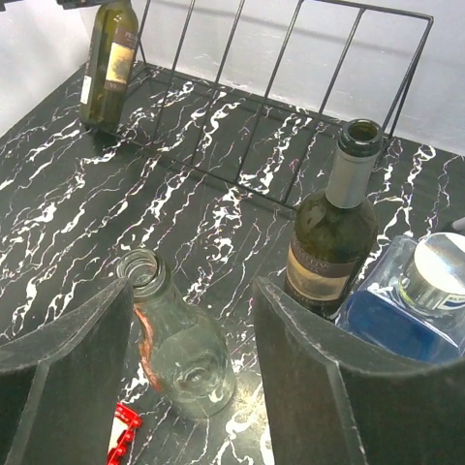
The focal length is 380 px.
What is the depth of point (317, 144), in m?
0.64
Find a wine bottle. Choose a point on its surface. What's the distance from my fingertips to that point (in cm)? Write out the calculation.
Where the fingertips would meet: at (191, 287), depth ≈ 14.9 cm
Wine bottle: at (115, 26), depth ≈ 62.3 cm
Forward = object depth - fingertip depth = 62.3 - 14.9 = 47.4 cm
Right of the fingertips ≈ -13.0 cm
Down from the fingertips ≈ -36.7 cm
Straight-line distance = √(forward² + right² + down²) = √(47.4² + (-13.0)² + (-36.7)²) = 61.3 cm
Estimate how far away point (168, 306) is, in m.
0.23
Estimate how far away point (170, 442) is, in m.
0.43
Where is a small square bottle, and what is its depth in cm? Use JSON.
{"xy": [421, 305], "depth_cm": 19.2}
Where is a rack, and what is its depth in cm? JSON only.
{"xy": [148, 68], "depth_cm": 82.2}
